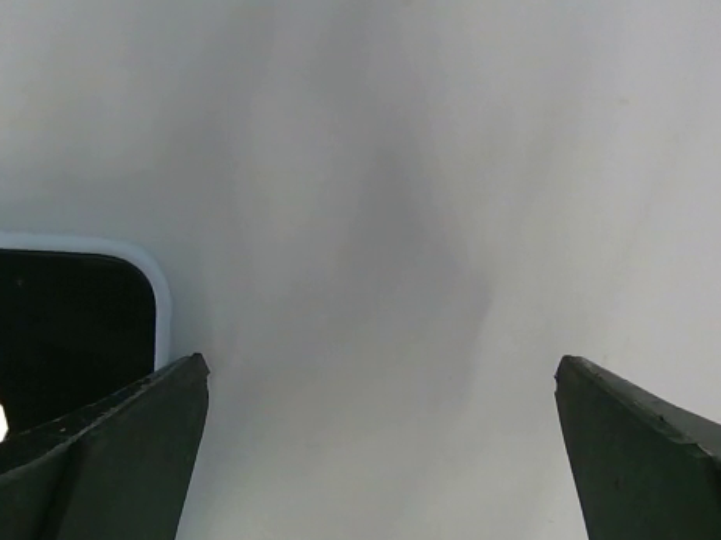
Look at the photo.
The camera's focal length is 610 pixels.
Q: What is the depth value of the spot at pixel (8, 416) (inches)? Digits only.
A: 5.3
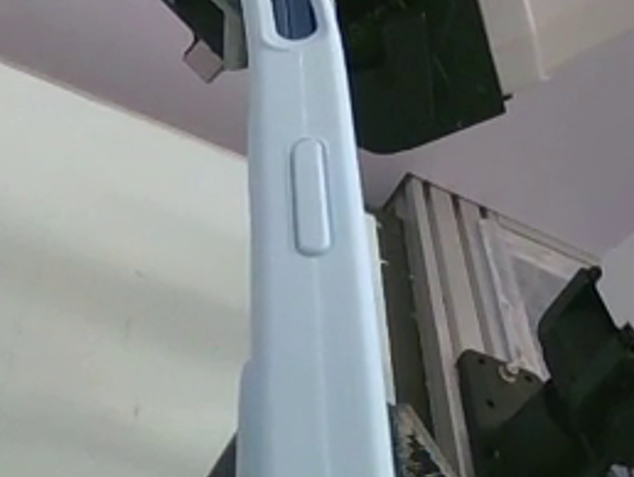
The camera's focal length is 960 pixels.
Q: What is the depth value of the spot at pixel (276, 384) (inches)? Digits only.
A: 3.4
